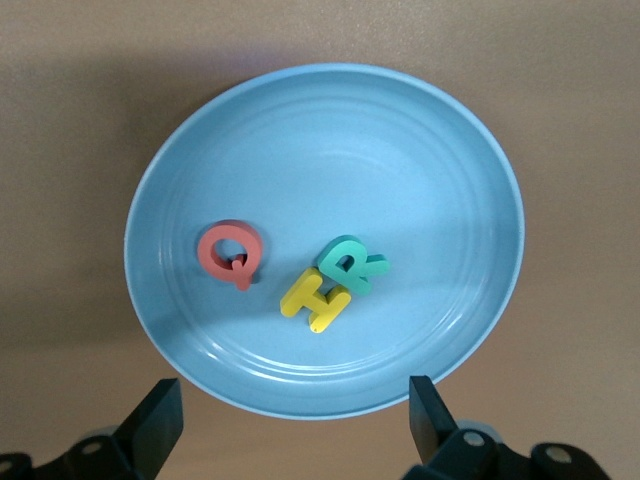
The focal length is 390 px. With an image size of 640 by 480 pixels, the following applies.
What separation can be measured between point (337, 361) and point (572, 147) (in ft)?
0.579

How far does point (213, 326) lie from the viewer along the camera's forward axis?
0.217 meters

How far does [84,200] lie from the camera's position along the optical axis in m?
0.188

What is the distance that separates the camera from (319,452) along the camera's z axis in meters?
0.282

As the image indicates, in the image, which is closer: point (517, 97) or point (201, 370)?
point (517, 97)

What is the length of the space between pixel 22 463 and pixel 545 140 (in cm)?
24.0

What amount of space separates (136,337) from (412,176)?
180 mm

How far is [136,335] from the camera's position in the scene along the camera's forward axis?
0.735 feet

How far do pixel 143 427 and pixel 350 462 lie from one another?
219 millimetres

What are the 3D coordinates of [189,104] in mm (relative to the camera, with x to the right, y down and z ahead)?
(-60, -62, 174)

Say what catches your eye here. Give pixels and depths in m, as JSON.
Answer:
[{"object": "blue plate", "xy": [421, 150], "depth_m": 0.187}]

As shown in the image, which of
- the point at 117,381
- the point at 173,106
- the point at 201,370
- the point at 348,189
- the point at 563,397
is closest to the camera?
the point at 173,106

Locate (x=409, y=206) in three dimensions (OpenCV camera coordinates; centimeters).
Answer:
(4.5, -1.8, 20.1)

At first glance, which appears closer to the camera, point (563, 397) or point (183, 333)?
point (183, 333)

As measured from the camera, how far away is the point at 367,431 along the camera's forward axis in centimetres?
27.7

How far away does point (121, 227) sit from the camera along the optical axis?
0.641ft

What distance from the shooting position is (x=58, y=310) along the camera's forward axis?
212 mm

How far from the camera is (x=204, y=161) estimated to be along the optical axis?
177 mm
